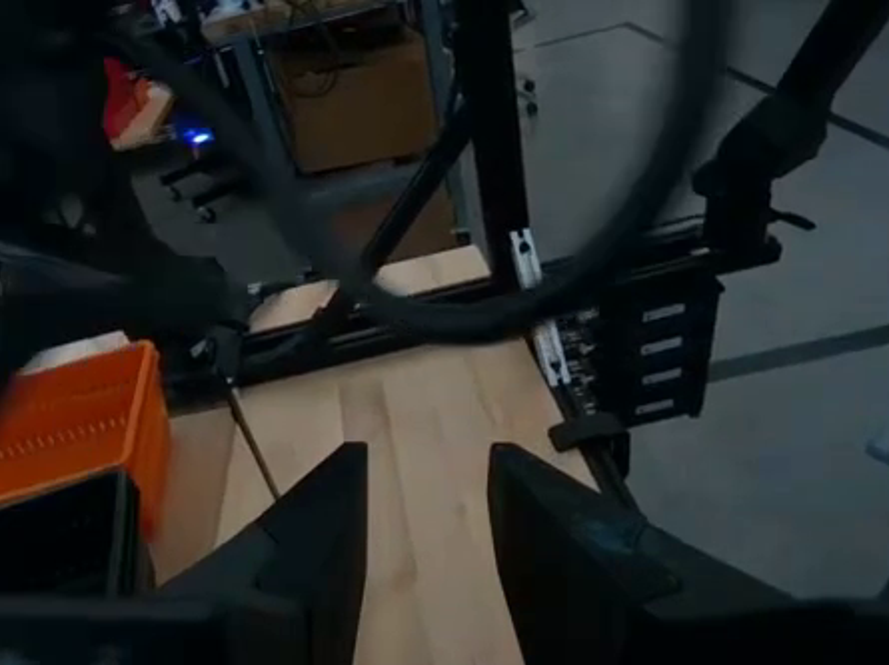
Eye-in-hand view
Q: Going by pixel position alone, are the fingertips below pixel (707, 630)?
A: No
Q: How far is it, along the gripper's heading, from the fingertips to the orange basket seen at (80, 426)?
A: 28.7 centimeters
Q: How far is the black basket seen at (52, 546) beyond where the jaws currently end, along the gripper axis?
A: 17.5 centimeters
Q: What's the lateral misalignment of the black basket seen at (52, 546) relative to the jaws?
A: Left 17.5 centimeters
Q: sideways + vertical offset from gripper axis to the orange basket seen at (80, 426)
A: Left 20.8 centimeters / down 12.7 centimeters
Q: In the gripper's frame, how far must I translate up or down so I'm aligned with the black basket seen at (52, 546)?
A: Down 14.0 centimeters
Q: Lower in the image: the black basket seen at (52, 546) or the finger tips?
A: The black basket seen at (52, 546)
